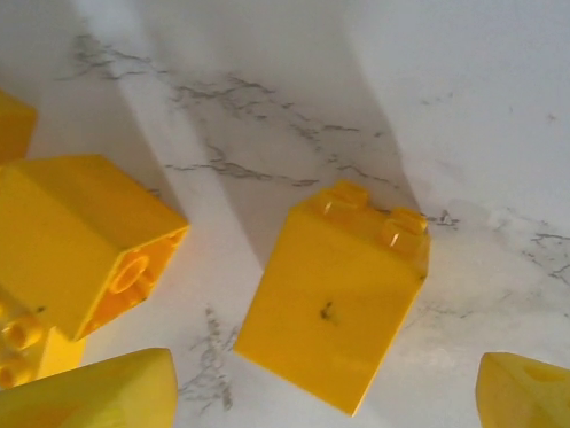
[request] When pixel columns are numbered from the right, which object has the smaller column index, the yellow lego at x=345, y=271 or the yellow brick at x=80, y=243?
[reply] the yellow lego
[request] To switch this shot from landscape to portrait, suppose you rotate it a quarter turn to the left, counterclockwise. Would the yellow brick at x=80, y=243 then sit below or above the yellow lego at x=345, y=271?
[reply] below
